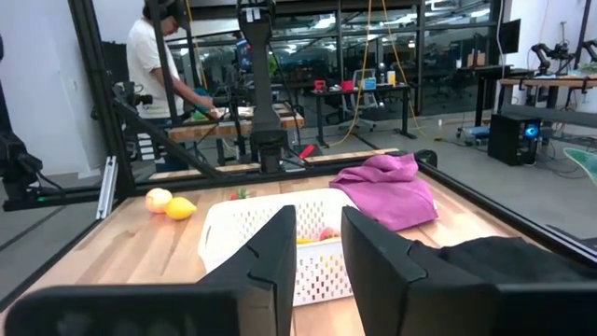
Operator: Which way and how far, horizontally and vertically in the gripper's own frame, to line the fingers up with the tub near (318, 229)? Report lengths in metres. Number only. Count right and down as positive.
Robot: (0.022, 0.200)
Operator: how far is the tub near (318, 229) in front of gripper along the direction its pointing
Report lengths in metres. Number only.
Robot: 0.313
